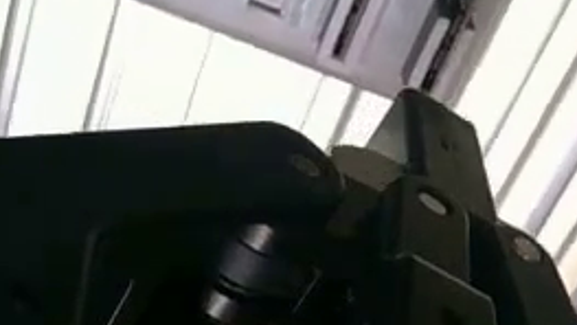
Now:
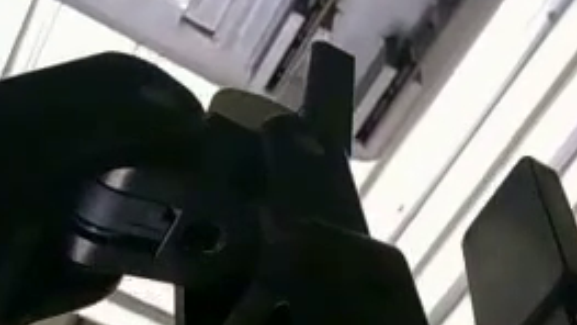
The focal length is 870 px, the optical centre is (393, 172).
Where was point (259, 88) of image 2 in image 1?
[328, 54]
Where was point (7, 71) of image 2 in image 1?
[102, 80]
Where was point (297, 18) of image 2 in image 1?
out of view
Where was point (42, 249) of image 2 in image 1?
on the gripper
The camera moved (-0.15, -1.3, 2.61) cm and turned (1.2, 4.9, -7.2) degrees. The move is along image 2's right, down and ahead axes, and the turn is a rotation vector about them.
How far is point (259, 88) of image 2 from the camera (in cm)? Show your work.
Same point in image 1: (328, 54)
Lens distortion: small
Without the rotation = (328, 54) rotated by (-1.2, -4.9, 7.2) degrees = (267, 60)
Shift in y = 60 − 88 = -28 px
Pixels from centre = 60 − 172 = -112 px
Depth = (focal length × move down − pixels from centre × move ahead) ÷ shift = (870 × (-1.3) − (-112) × 2.61) ÷ (-28) = (-1131 − (-292.32)) ÷ (-28) = -838.68 ÷ (-28) = 30.0 cm
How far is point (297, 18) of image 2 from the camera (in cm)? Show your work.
Same point in image 1: out of view, so can't triangulate
Depth ≈ 28.6 cm
